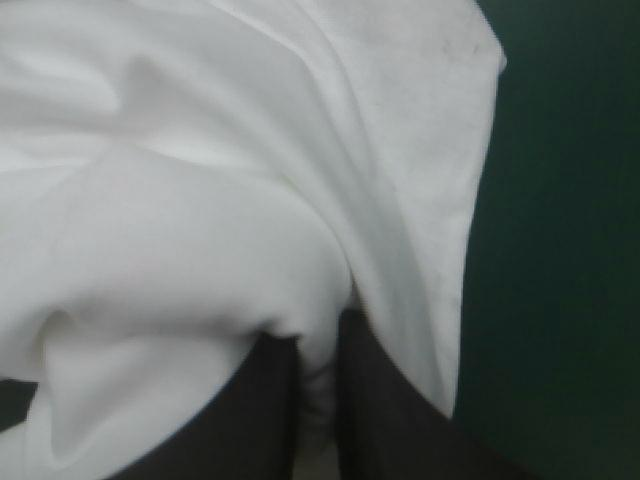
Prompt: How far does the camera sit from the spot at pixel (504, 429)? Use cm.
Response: About 19.0 cm.

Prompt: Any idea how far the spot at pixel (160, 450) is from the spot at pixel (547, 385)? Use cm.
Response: About 17.0 cm.

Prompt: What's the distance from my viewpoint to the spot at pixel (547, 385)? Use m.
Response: About 0.191 m.

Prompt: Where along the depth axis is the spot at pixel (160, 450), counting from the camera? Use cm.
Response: About 6.4 cm.

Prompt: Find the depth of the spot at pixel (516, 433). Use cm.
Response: About 19.1 cm.

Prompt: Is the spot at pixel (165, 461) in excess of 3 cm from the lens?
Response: Yes.

